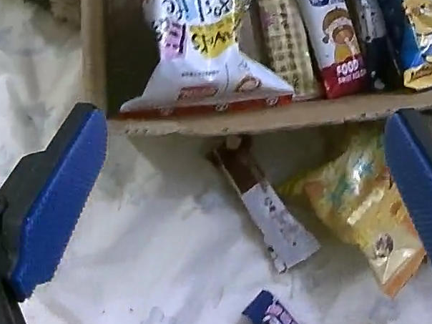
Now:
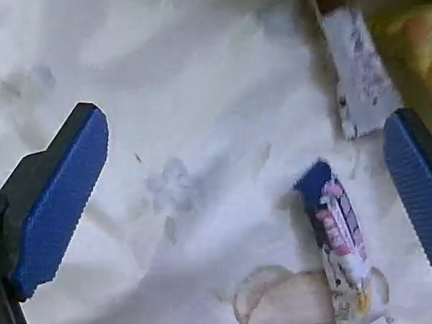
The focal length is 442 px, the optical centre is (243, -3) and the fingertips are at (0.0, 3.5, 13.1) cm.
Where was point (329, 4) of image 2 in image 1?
[245, 185]
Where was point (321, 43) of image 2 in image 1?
[245, 211]
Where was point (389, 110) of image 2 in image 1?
[308, 249]
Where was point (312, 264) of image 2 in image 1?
out of view
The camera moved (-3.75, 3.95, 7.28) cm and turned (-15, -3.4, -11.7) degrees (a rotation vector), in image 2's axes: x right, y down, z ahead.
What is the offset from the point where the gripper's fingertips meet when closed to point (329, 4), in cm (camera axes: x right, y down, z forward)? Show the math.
Match in image 1: (245, 185)
Lens distortion: large, but it has little effect on this depth
Without the rotation = (245, 185) rotated by (15, 3.4, 11.7) degrees = (246, 60)
Shift in x = 246 − 329 = -83 px
Pixels from centre = 246 − 243 = 3 px
Depth = (focal length × move right − pixels from centre × move ahead) ÷ shift = (442 × (-3.75) − 3 × 7.28) ÷ (-83) = (-1657.5 − 21.84) ÷ (-83) = -1679.34 ÷ (-83) = 20.2 cm
Right of the camera = (x − centre x) × depth ÷ focal length = (329 − 243) × 20.2 ÷ 442 = 3.9 cm
Down from the camera = (y − centre y) × depth ÷ focal length = (4 − (-3)) × 20.2 ÷ 442 = 0.3 cm
Offset = (right, down, depth) − fingertips = (3.9, 0.3, 20.2) − (0.0, 3.5, 13.1) = (3.9, -3.2, 7.1) cm
If I closed now, would that point be between the fingertips? no
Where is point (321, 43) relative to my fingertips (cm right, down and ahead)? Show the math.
Match in image 1: (245, 211)
Lens distortion: large, but it has little effect on this depth
Without the rotation = (245, 211) rotated by (15, 3.4, 11.7) degrees = (241, 81)
Shift in x = 241 − 321 = -80 px
Pixels from centre = 241 − 243 = -2 px
Depth = (focal length × move right − pixels from centre × move ahead) ÷ shift = (442 × (-3.75) − (-2) × 7.28) ÷ (-80) = (-1657.5 − (-14.56)) ÷ (-80) = -1642.94 ÷ (-80) = 20.5 cm
Right of the camera = (x − centre x) × depth ÷ focal length = (321 − 243) × 20.5 ÷ 442 = 3.6 cm
Down from the camera = (y − centre y) × depth ÷ focal length = (43 − (-3)) × 20.5 ÷ 442 = 2.1 cm
Offset = (right, down, depth) − fingertips = (3.6, 2.1, 20.5) − (0.0, 3.5, 13.1) = (3.6, -1.4, 7.4) cm
If I closed now, would that point be between the fingertips? no
